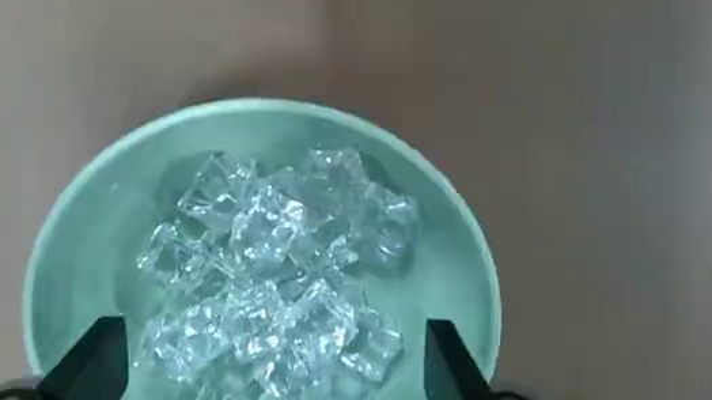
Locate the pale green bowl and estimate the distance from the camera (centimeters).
column 74, row 233, 15.0 cm
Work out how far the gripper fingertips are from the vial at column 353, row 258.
The camera can't see the vial from here.
